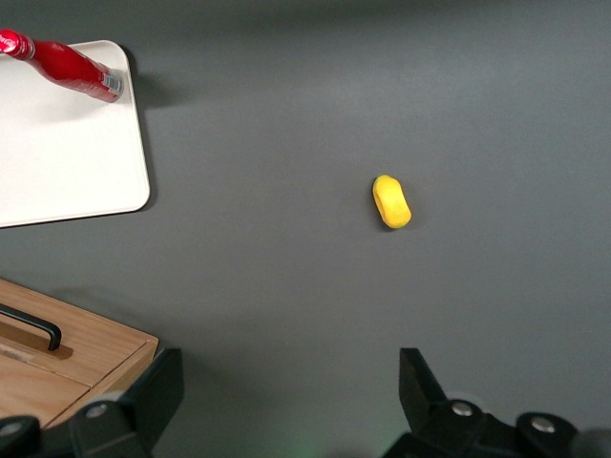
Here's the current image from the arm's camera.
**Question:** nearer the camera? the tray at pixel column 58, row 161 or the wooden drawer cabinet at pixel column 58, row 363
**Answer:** wooden drawer cabinet

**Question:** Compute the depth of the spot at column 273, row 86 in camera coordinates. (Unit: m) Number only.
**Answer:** 0.575

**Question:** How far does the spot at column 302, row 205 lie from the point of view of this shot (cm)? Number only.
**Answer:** 60.0

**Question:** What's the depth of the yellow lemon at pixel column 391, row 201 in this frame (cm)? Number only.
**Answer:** 54.6

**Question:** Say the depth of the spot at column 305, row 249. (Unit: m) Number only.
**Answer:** 0.609

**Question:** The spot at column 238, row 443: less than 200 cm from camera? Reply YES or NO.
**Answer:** YES.

